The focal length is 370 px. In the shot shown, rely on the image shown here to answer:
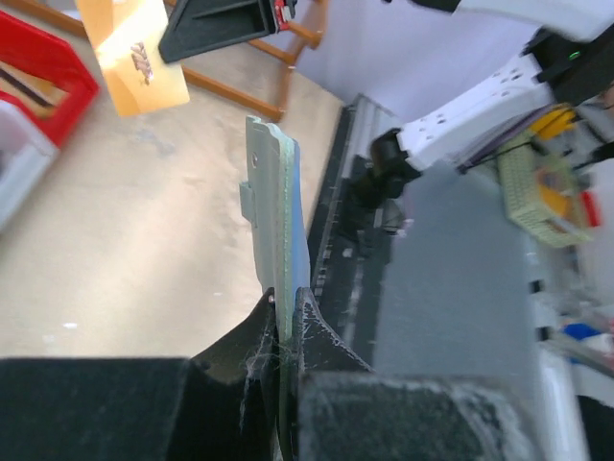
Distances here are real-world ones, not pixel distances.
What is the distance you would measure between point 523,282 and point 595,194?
2.79 m

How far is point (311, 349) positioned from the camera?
0.267 ft

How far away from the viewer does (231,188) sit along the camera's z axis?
1.882ft

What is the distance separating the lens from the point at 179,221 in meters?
0.51

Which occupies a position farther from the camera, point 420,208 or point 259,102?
point 420,208

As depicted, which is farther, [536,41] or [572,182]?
[572,182]

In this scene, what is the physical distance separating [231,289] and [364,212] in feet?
0.95

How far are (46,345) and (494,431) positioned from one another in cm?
45.9

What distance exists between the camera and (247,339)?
3.55 inches

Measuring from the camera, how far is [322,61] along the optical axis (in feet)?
2.65

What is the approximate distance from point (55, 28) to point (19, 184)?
30.1cm

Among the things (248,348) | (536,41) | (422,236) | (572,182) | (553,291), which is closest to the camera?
(248,348)

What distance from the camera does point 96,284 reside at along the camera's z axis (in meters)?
0.42

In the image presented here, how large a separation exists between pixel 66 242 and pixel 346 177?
466 mm

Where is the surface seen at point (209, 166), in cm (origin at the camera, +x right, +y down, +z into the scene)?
(-15.7, -10.3, 57.3)

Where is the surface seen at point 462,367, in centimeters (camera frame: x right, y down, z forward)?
(25.8, 22.8, 63.4)

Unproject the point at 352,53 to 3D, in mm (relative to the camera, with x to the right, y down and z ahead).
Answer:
(86, -381, 784)

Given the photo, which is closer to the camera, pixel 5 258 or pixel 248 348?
pixel 248 348

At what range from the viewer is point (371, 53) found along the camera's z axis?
77.5 centimetres

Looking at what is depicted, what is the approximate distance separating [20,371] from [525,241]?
1.06m

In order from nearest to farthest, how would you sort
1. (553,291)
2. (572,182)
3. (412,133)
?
(412,133) → (553,291) → (572,182)

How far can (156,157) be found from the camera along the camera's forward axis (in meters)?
0.54

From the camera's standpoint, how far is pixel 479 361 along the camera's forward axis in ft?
2.16
